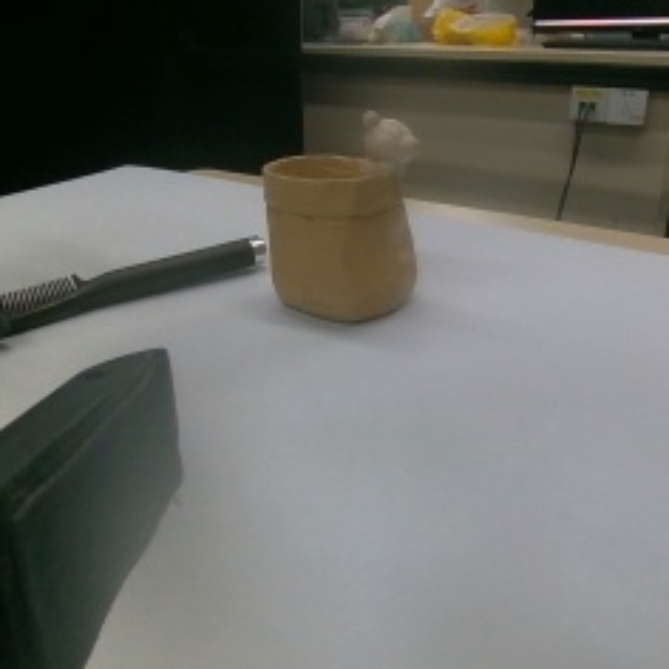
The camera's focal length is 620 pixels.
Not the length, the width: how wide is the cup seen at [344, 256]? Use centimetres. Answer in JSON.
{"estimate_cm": 7.6}

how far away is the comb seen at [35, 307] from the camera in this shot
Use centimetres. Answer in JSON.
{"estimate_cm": 33.9}

